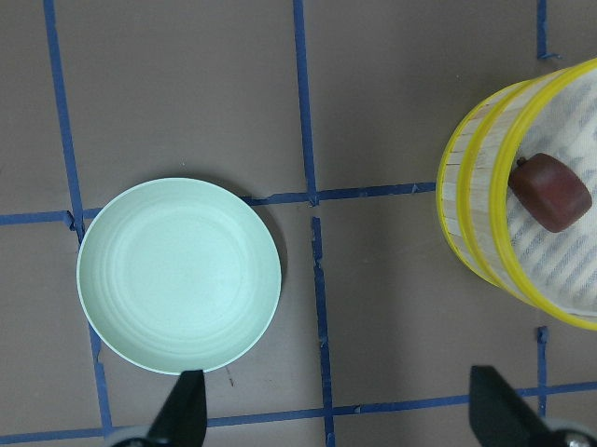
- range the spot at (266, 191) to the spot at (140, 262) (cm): 15.1
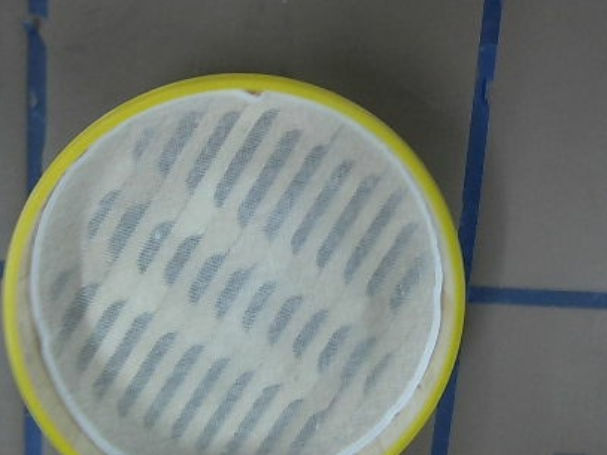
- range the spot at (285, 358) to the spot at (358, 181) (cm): 10.5
